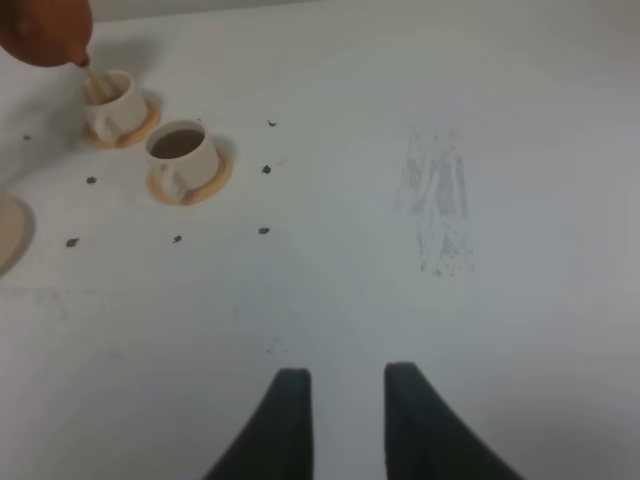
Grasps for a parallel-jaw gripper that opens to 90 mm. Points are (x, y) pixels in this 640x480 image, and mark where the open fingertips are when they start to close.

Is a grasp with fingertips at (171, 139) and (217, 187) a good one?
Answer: Yes

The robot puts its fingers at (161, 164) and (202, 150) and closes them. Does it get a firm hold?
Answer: No

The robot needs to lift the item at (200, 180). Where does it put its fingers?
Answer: [[142, 180], [230, 150]]

